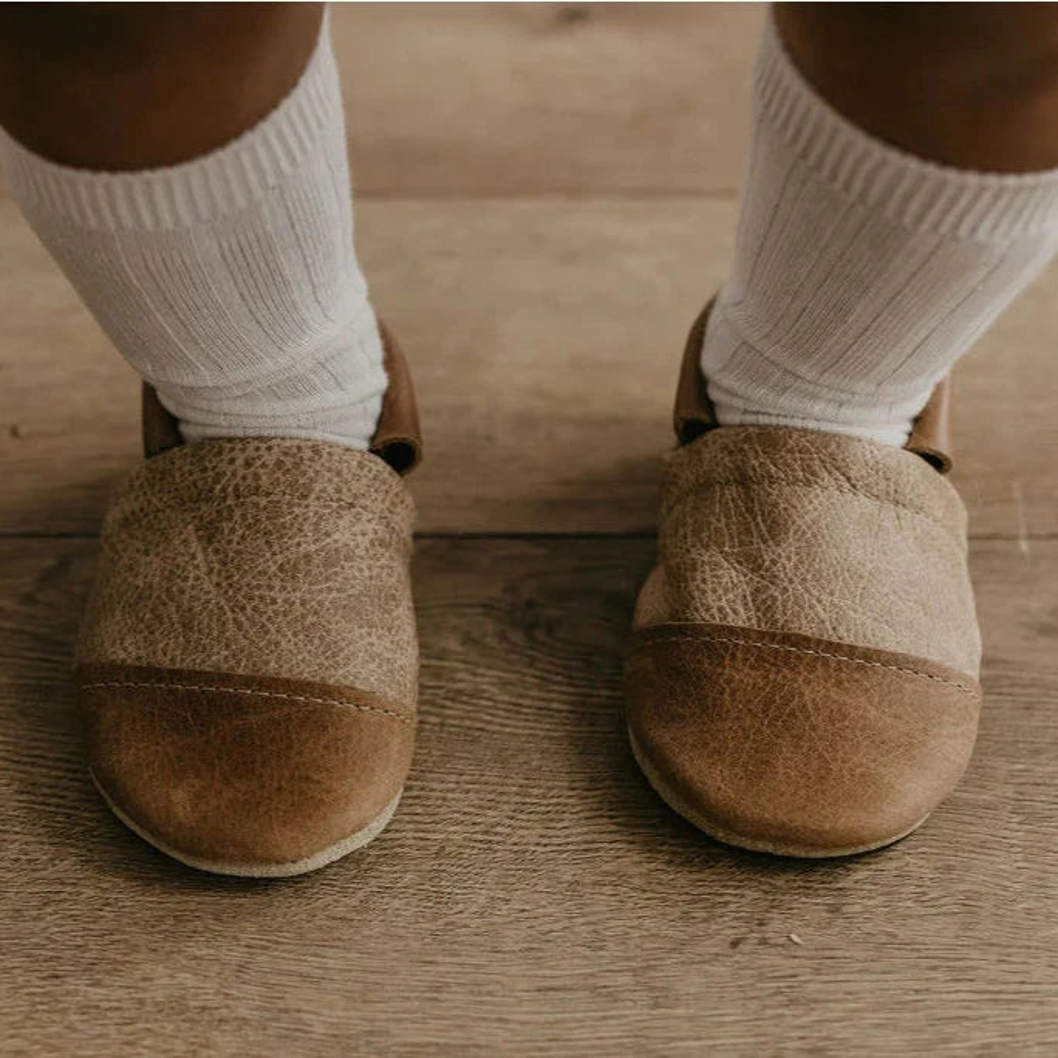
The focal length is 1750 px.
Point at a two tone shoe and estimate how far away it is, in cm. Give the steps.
Pixel: (257, 645)
Endpoints: (220, 873), (387, 334)
Size in pixels = √((387 − 220)² + (873 − 334)²) = 564 px
Real size ≈ 10.7 cm
Distance from the camera = focal length × real size ÷ size in pixels = 1750 × 10.7 ÷ 564 = 33.2 cm
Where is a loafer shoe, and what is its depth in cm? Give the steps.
Pixel: (803, 634)
Endpoints: (706, 310), (812, 853)
Size in pixels = √((812 − 706)² + (853 − 310)²) = 553 px
Real size ≈ 10.6 cm
Distance from the camera = focal length × real size ÷ size in pixels = 1750 × 10.6 ÷ 553 = 33.5 cm
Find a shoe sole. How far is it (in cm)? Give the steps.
Pixel: (262, 868)
Endpoints: (107, 806), (370, 840)
Size in pixels = √((370 − 107)² + (840 − 806)²) = 265 px
Real size ≈ 5.0 cm
Distance from the camera = focal length × real size ÷ size in pixels = 1750 × 5.0 ÷ 265 = 33.0 cm
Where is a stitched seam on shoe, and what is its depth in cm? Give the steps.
Pixel: (811, 651)
Endpoints: (644, 630), (978, 695)
Size in pixels = √((978 − 644)² + (695 − 630)²) = 340 px
Real size ≈ 6.5 cm
Distance from the camera = focal length × real size ÷ size in pixels = 1750 × 6.5 ÷ 340 = 33.5 cm
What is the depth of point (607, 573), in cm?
38.3
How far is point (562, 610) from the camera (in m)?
0.377
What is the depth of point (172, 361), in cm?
32.1
